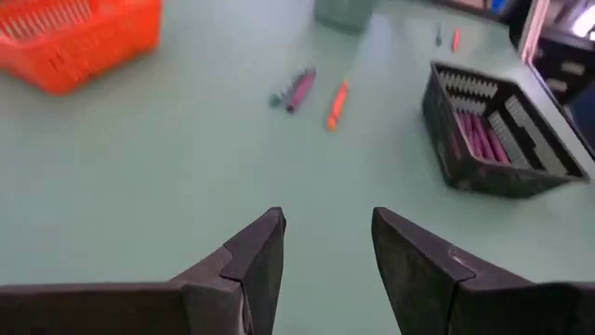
the black bin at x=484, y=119 lateral offset from jaws (cm; use signs: + is left):
-21.7
axial distance tip to the black bin (cm):
27.3
